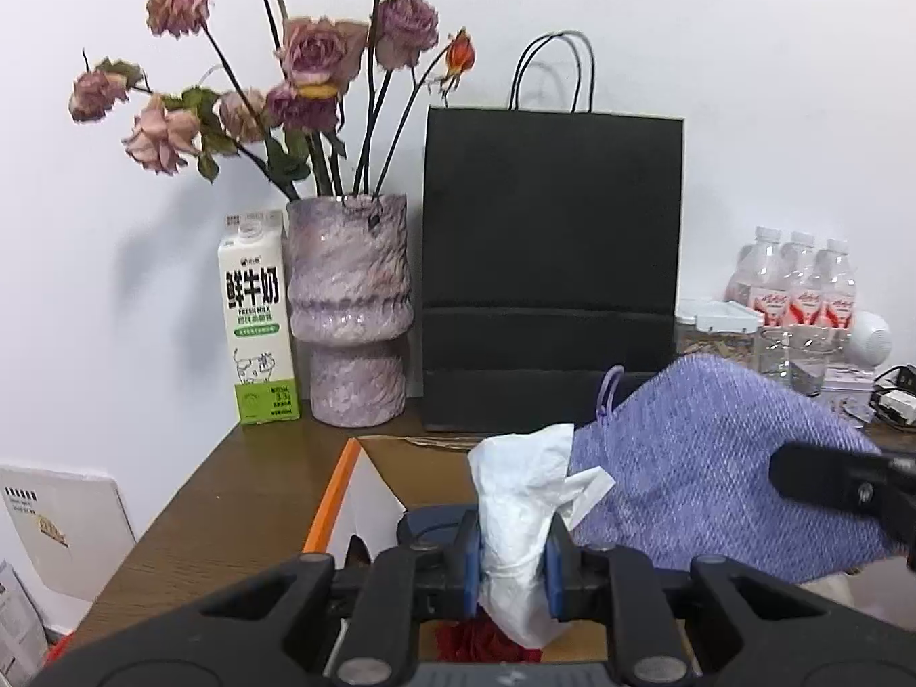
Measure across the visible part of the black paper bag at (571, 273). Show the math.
Real size ≈ 25.5 cm
Endpoints: (420, 268), (677, 278)
Size in pixels = sqrt((677 - 420)^2 + (278 - 268)^2) = 257 px
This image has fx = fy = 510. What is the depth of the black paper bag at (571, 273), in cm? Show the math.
Depth = focal length * real size / size in pixels = 510 * 25.5 / 257 = 50.6 cm
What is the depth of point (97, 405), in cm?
61.1
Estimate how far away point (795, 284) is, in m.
0.576
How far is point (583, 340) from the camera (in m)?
0.507
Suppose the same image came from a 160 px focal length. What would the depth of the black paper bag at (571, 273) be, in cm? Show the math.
Depth = focal length * real size / size in pixels = 160 * 25.5 / 257 = 15.9 cm
